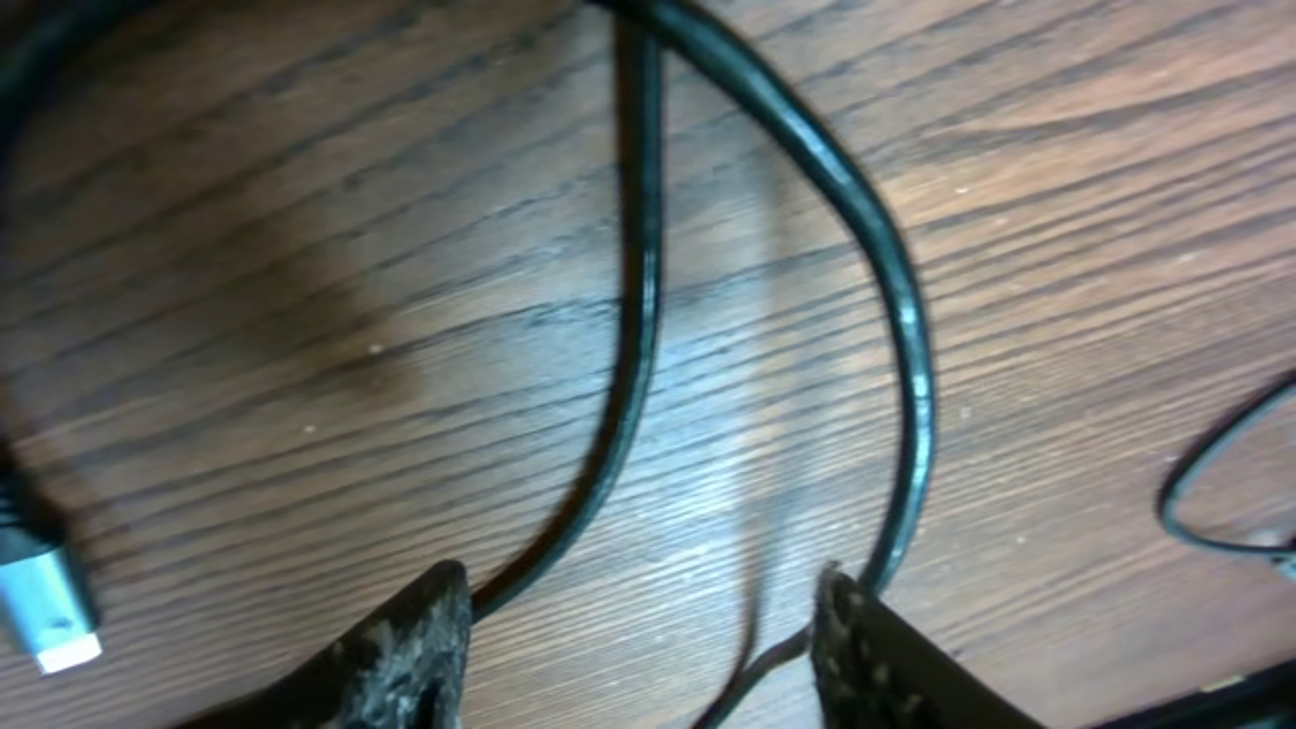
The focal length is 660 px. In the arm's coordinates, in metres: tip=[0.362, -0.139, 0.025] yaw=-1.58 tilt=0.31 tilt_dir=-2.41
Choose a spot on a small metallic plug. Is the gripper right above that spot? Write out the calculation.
Small metallic plug: at (47, 606)
Where the gripper would land: (609, 447)
Gap right in the picture ≈ -0.094 m
Gap up in the picture ≈ -0.011 m
Picture right, in the arm's axes = (cos(yaw), sin(yaw)) = (cos(-1.58), sin(-1.58)) = (-0.009, -1.000)
Picture up, in the arm's axes = (-sin(yaw), cos(yaw)) = (1.000, -0.009)
Move = gap right · picture right + gap up · picture up = -0.094 · (-0.009, -1.000) + (-0.011) · (1.000, -0.009) = (-0.010, 0.094) m
Target = tip + move = (0.362, -0.139) + (-0.010, 0.094) = (0.352, -0.045) m
Distance to move = √((-0.010)² + 0.094²) = 0.095 m
Lined up (within 0.02 m)? 0.095 ≥ 0.02, so no
